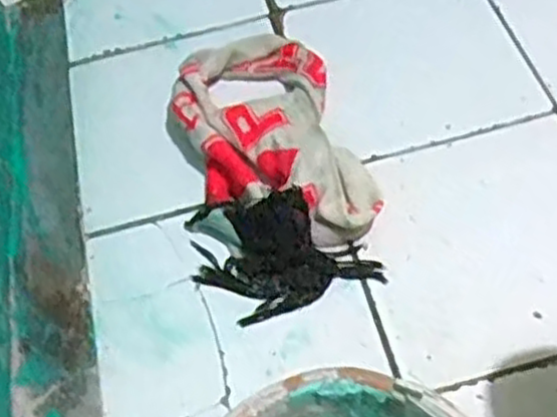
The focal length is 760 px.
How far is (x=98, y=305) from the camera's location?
852mm

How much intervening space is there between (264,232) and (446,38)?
15.92 inches

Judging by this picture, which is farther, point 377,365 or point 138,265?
point 138,265

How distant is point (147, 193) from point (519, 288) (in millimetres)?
455

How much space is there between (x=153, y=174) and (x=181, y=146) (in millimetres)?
52

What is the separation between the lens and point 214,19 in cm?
111.3

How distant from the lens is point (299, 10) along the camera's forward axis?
1100mm

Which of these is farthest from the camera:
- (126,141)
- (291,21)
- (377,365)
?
(291,21)

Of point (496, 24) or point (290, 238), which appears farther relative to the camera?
point (496, 24)

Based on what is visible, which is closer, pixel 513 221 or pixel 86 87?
pixel 513 221

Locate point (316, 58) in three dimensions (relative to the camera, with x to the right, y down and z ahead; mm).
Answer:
(50, -198, 994)

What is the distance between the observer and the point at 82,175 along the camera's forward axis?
0.969 metres

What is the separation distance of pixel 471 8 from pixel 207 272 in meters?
0.543

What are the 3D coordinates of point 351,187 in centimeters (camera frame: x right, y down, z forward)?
(8.3, -2.3, 85.5)

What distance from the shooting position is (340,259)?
83.7 cm

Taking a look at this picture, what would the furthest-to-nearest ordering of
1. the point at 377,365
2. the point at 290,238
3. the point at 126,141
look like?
1. the point at 126,141
2. the point at 290,238
3. the point at 377,365

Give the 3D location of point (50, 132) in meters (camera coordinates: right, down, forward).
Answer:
(-0.305, -0.101, 1.022)

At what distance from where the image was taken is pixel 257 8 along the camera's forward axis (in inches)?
44.03

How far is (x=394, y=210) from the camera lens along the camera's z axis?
86.1cm

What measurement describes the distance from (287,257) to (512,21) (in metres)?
0.484

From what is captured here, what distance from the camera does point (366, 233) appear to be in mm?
849

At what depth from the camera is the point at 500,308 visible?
78.9 centimetres

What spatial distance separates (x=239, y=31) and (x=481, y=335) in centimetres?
55.4
